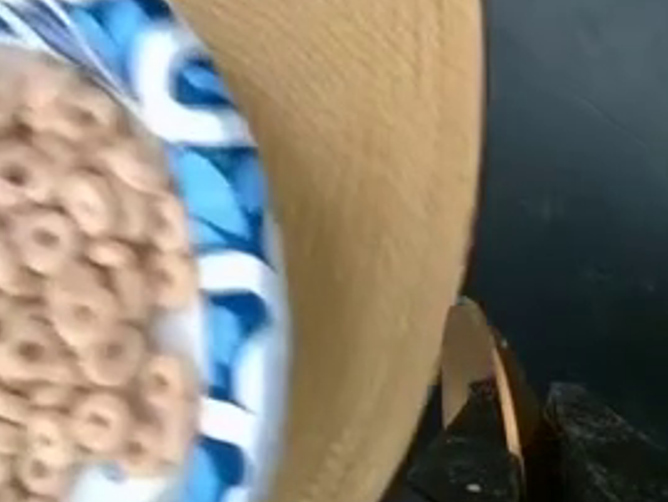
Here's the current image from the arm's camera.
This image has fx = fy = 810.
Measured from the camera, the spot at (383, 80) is 18.2 cm away.
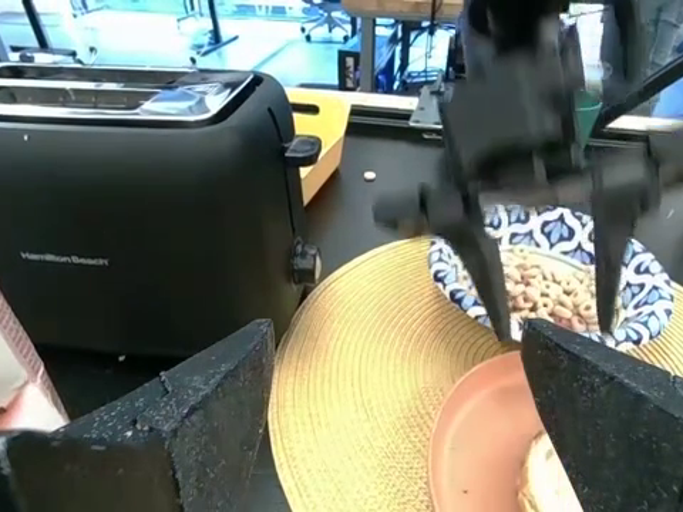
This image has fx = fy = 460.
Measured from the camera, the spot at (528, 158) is 22.7 cm away.
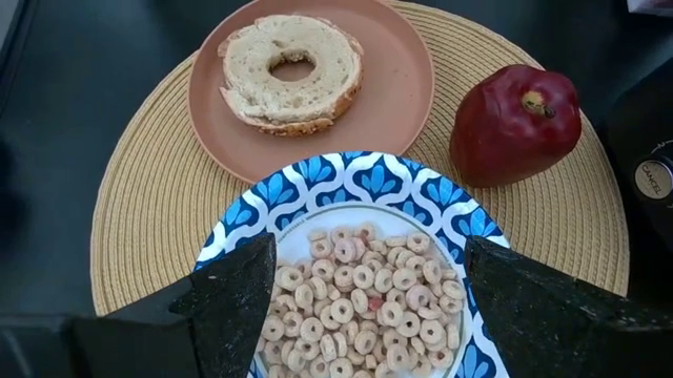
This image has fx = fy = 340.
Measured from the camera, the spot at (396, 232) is 22.6 cm away.
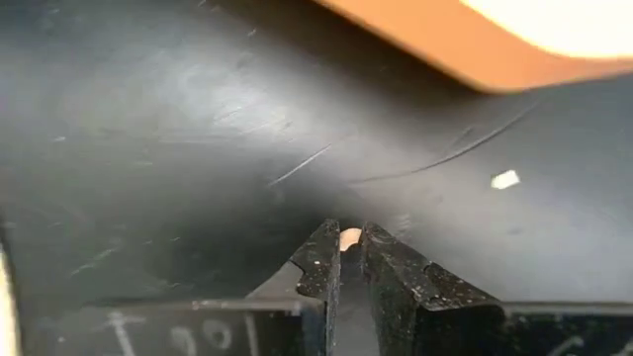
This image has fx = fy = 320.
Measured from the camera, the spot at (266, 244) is 11.8 cm away.
